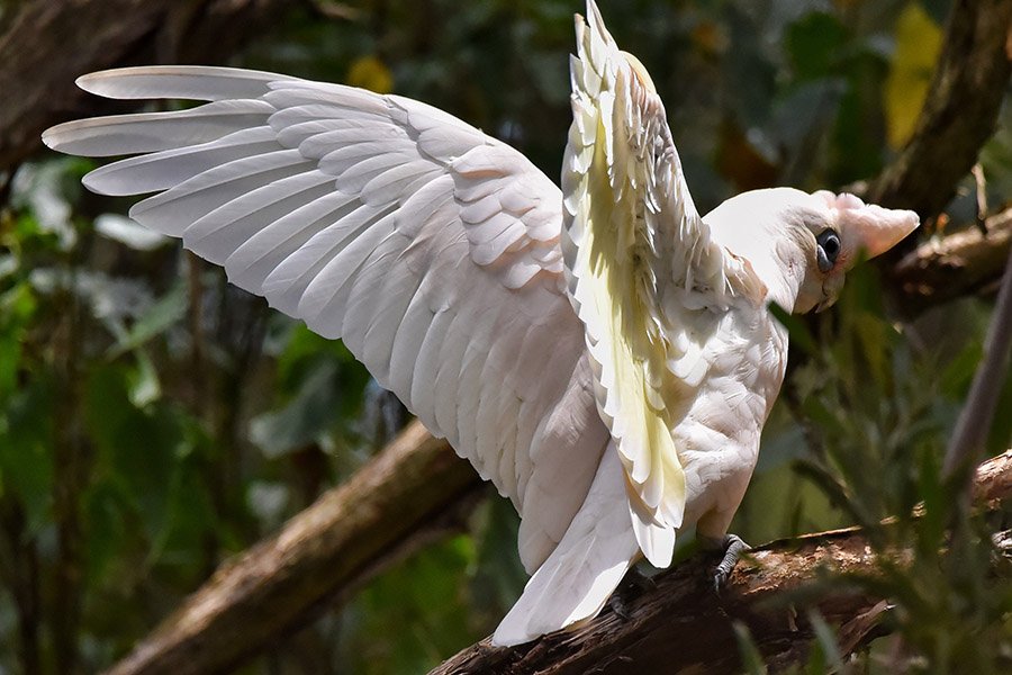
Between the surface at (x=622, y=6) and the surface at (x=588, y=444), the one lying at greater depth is the surface at (x=622, y=6).
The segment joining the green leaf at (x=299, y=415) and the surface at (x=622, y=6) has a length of 37 centimeters.
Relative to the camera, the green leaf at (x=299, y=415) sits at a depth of 120 centimeters.
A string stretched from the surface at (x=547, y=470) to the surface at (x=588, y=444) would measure 2 centimeters.
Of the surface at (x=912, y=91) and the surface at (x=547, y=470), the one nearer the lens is the surface at (x=547, y=470).
